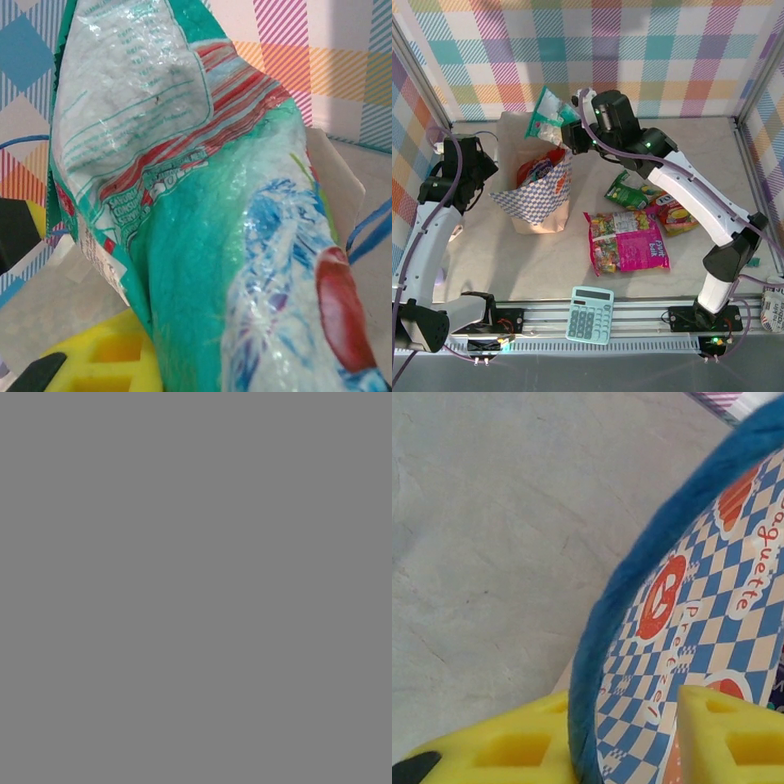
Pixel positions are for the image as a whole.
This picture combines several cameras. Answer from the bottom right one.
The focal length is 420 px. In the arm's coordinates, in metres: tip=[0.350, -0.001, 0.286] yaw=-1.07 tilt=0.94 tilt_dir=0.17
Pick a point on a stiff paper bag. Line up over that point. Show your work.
Stiff paper bag: at (726, 602)
Spot straight below the gripper: (493, 728)
Gap right in the picture ≈ 0.050 m
Gap up in the picture ≈ 0.039 m
Picture right, in the arm's axes = (cos(yaw), sin(yaw)) = (cos(-1.07), sin(-1.07)) = (0.480, -0.877)
Picture up, in the arm's axes = (-sin(yaw), cos(yaw)) = (0.877, 0.480)
Move = gap right × picture right + gap up × picture up = 0.050 × (0.480, -0.877) + 0.039 × (0.877, 0.480) = (0.058, -0.025) m
Target = tip + move = (0.350, -0.001) + (0.058, -0.025) = (0.408, -0.026) m
Distance to move = √(0.058² + (-0.025)²) = 0.063 m
Lined up to begin with (within 0.02 m)? 0.063 ≥ 0.02, so no
